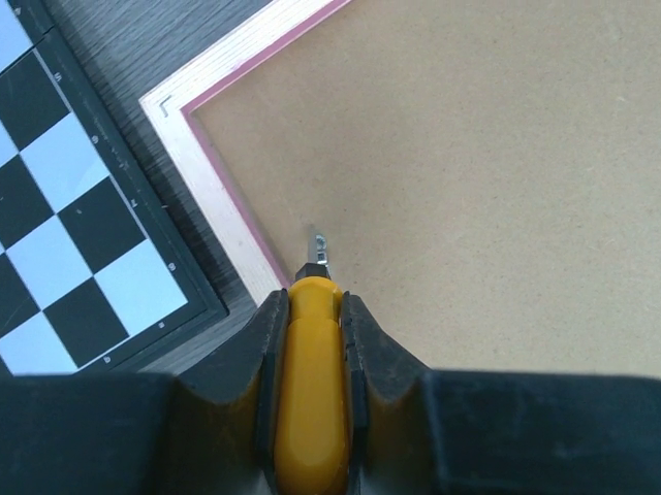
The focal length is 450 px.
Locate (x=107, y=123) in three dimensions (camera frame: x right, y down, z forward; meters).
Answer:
(-0.104, -0.058, 0.205)

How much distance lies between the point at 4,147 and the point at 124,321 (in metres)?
0.105

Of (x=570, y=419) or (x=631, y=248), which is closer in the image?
(x=570, y=419)

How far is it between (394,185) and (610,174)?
9.0 cm

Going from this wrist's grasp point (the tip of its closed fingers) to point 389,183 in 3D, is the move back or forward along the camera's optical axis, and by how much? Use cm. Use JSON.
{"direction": "forward", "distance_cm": 5.2}

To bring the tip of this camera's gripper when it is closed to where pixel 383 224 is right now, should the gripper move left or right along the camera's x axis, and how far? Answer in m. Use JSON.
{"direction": "right", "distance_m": 0.030}

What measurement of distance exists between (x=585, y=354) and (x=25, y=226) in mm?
270

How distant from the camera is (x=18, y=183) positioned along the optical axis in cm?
21.6

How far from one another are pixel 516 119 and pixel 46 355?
0.826 ft

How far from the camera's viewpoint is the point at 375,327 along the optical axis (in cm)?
10.7

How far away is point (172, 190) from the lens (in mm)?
227

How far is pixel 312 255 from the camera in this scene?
20.0 cm

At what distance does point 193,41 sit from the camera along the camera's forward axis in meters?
0.217

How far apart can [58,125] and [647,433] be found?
0.246 m

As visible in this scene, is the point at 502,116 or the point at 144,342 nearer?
the point at 502,116

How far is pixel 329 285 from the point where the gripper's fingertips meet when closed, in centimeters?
1.9

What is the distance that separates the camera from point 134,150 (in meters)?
0.227

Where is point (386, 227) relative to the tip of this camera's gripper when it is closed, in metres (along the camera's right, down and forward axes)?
(0.031, -0.028, 0.054)

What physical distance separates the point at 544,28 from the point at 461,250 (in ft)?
0.322

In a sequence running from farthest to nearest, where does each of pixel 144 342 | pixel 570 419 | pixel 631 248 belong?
pixel 144 342
pixel 631 248
pixel 570 419

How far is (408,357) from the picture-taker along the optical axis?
8.9 cm

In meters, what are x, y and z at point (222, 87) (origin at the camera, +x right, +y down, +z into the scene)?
(-0.050, -0.074, 0.205)

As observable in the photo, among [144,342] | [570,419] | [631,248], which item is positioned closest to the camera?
[570,419]

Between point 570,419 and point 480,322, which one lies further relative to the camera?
point 480,322

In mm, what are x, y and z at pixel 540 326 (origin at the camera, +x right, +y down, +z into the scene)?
(92, 35, 197)

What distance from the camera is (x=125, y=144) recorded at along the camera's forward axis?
205 mm

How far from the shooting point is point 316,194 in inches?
8.13
